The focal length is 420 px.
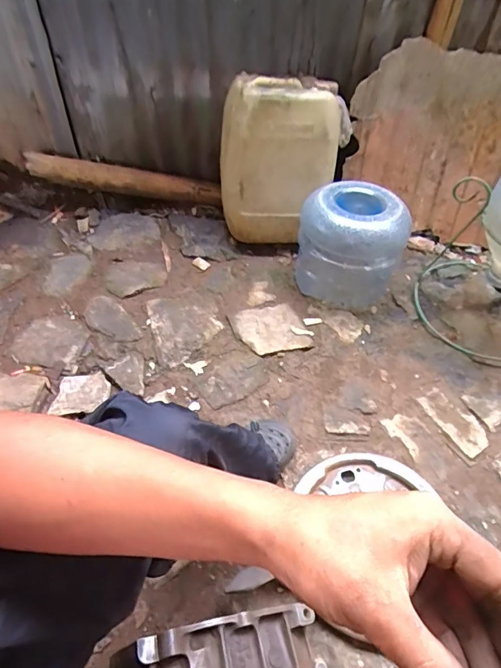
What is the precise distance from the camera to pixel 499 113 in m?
1.107

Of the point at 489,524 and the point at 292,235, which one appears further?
the point at 292,235

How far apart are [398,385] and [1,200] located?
111.1 cm

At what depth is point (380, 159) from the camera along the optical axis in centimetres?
118.6

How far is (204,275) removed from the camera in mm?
1143

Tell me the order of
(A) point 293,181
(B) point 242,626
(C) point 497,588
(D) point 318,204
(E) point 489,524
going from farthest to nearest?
(A) point 293,181, (D) point 318,204, (E) point 489,524, (B) point 242,626, (C) point 497,588

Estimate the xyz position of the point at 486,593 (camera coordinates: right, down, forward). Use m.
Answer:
(0.111, 0.123, 0.199)

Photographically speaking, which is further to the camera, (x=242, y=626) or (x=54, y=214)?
(x=54, y=214)

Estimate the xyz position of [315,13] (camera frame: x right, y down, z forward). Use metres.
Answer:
(0.164, -0.800, 1.054)

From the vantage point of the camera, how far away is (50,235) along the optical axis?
112.0 cm

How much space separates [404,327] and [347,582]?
959mm

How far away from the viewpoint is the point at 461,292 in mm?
1145

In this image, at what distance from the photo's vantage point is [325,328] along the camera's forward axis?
105.0cm

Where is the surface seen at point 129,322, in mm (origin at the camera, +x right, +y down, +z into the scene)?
(-285, -26, 991)

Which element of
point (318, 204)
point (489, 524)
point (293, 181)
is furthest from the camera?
point (293, 181)

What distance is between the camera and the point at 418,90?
1080mm

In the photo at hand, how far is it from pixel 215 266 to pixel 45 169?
498mm

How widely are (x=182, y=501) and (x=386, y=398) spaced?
0.786 m

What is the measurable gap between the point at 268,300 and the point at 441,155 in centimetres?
63.7

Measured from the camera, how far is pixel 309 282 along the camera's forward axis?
1.108 m

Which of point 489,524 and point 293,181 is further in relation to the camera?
point 293,181

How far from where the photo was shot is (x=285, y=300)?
3.640ft

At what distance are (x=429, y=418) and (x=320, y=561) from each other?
80.2cm
